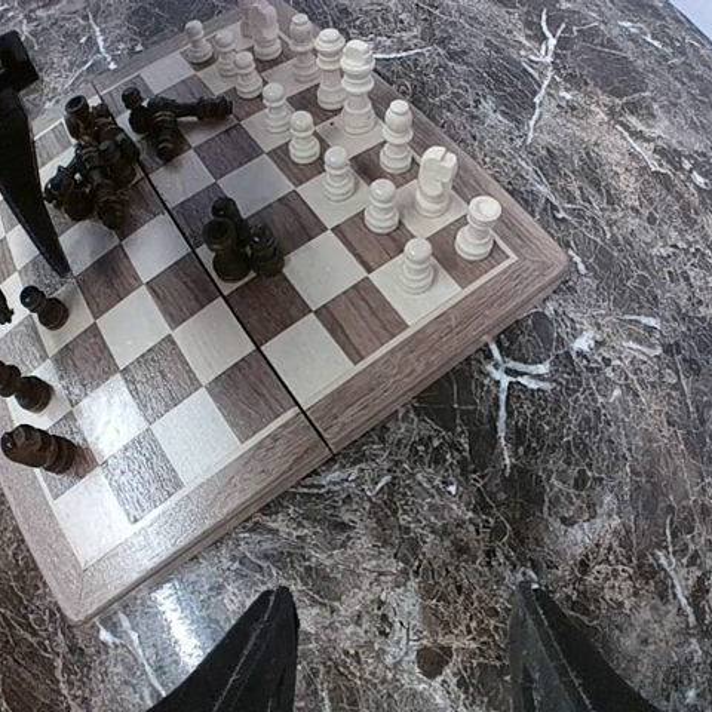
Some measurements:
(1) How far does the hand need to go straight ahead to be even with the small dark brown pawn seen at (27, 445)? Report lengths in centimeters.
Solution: 6.6 centimeters.
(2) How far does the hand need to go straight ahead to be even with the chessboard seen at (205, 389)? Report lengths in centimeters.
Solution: 11.5 centimeters.
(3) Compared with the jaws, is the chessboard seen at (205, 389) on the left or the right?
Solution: Left.
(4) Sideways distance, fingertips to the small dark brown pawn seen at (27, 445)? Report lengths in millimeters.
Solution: 146 millimeters to the left.
